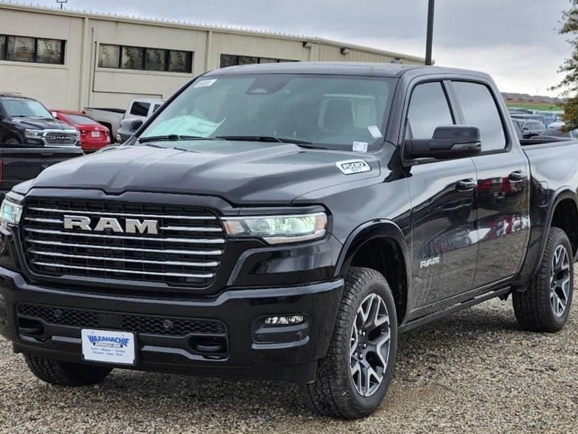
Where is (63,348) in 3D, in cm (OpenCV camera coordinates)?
(-111, 65, 541)

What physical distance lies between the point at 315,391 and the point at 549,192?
3.36 meters

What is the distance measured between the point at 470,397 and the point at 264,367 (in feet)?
5.24

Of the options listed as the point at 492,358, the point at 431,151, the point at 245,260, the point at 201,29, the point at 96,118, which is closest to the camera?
the point at 245,260

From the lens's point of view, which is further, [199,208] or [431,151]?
[431,151]

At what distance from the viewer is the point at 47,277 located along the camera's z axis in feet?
17.8

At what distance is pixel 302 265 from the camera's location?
511cm

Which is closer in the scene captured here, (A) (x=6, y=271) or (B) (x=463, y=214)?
(A) (x=6, y=271)

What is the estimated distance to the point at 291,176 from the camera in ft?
17.6

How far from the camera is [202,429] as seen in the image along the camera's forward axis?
18.0 feet

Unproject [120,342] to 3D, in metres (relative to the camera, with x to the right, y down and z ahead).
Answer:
(-0.81, 0.60, 5.25)

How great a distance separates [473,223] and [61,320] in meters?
2.72

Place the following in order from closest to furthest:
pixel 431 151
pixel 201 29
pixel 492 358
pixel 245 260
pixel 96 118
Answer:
pixel 245 260, pixel 431 151, pixel 492 358, pixel 96 118, pixel 201 29

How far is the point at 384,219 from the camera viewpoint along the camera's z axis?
5721mm

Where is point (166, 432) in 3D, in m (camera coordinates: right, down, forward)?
(-0.60, 1.06, 5.41)

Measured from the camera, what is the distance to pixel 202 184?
5.18 m

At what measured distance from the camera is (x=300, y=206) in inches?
203

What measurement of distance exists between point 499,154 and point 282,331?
2.94 meters

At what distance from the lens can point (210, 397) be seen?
6112mm

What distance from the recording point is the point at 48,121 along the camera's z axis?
2637cm

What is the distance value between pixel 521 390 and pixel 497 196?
1386 mm

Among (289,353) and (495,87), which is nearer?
(289,353)

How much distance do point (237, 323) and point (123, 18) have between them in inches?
1705
